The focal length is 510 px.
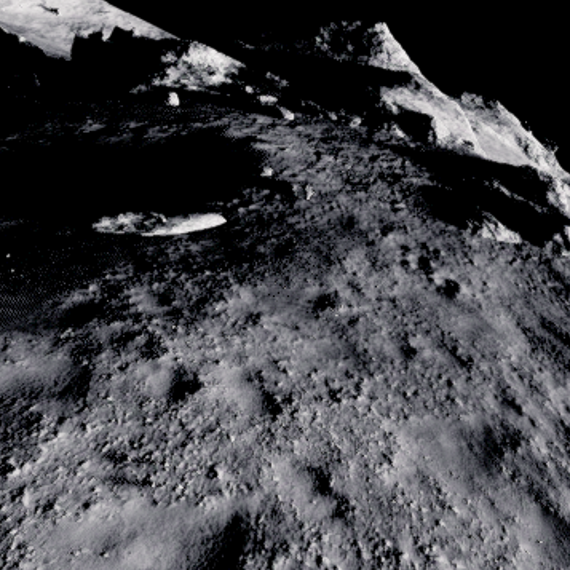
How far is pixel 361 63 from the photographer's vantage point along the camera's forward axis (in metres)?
44.1

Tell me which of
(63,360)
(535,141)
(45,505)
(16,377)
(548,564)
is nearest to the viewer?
(45,505)

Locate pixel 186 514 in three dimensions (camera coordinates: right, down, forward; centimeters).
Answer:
(-85, 202, 450)

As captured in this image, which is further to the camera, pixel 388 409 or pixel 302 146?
pixel 302 146

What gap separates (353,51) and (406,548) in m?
46.8

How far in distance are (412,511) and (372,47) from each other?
47181mm

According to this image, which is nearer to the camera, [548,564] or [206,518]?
[206,518]

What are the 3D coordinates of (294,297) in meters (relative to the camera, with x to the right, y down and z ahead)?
(0.22, 0.25, 9.62)

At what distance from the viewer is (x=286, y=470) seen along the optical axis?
532cm

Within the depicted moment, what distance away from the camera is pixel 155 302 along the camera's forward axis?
8.12 metres

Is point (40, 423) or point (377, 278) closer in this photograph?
point (40, 423)

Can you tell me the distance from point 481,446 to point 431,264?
7.56 m

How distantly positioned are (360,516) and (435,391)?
321 cm

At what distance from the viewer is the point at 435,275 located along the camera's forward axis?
12.8m

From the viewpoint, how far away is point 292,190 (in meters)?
15.6

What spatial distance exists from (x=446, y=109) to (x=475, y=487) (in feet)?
110

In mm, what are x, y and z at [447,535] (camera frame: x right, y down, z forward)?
(1693, 2600, 4961)

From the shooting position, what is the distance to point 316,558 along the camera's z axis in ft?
14.3

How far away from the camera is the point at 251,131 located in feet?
72.9

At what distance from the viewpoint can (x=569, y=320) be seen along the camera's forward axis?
12.6 m

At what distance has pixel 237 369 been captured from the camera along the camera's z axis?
691 cm

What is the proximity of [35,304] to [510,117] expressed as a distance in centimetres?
6280

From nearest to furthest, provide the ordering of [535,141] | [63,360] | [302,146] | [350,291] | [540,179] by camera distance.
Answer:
[63,360] < [350,291] < [302,146] < [540,179] < [535,141]
